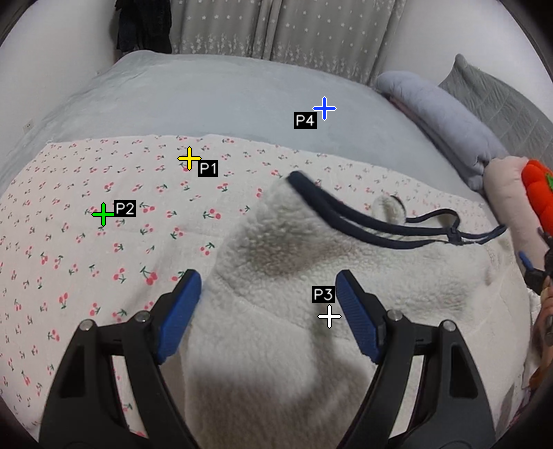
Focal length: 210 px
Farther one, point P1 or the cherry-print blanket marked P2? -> point P1
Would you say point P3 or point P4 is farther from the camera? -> point P4
